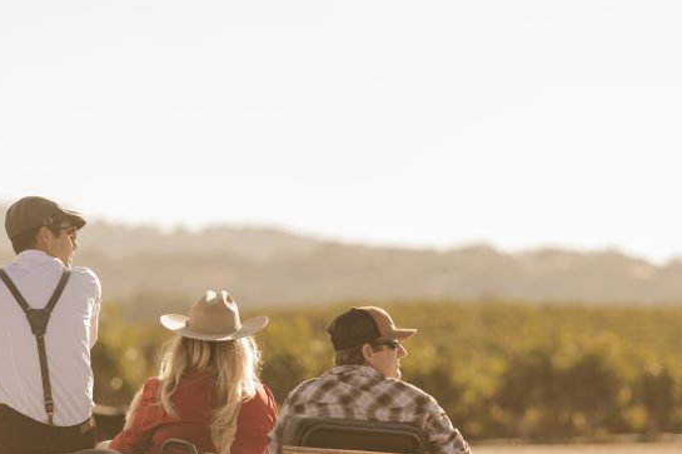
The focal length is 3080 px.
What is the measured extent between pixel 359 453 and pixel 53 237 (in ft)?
6.33

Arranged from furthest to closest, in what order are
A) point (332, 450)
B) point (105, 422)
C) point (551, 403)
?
1. point (551, 403)
2. point (105, 422)
3. point (332, 450)

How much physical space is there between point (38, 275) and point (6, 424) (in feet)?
2.08

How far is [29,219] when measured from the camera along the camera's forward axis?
12932 mm

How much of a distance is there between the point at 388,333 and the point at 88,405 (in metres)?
1.34

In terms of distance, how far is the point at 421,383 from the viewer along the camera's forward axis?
46.8 meters

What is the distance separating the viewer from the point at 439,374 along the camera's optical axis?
1862 inches

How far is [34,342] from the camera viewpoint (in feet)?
40.4

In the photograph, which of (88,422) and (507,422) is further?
(507,422)

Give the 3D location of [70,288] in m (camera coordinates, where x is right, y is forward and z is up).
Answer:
(-1.11, 12.58, -0.25)

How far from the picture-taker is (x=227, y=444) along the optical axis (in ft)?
44.8

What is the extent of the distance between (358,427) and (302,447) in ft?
0.90

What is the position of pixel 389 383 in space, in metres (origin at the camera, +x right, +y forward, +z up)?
(0.20, 12.84, -0.65)

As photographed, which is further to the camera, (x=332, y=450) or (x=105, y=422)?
(x=105, y=422)

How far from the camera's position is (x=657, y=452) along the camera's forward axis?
156 ft

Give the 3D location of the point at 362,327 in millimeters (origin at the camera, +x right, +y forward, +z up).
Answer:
(90, 12994, -422)

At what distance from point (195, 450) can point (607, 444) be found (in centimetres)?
3810

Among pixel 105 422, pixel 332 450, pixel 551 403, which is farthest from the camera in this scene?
pixel 551 403

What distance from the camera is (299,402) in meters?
12.8

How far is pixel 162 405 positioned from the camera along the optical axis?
13639 mm

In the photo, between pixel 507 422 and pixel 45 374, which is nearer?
pixel 45 374

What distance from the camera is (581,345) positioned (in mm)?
53492

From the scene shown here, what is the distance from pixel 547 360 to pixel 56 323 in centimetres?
3911
